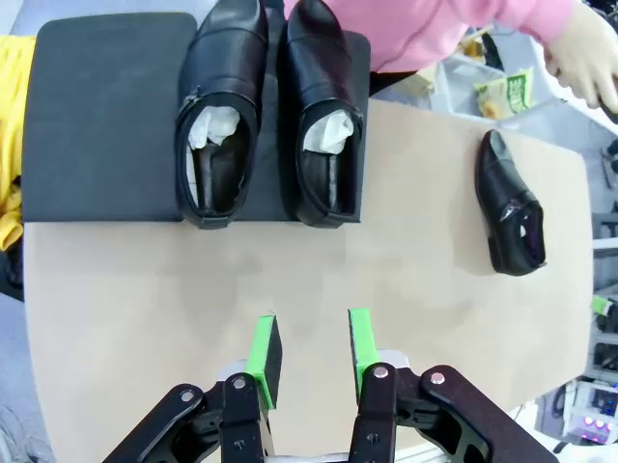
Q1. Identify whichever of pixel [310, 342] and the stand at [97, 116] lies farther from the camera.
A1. pixel [310, 342]

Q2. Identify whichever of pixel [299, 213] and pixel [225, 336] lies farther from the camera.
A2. pixel [225, 336]

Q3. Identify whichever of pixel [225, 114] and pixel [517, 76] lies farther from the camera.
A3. pixel [517, 76]

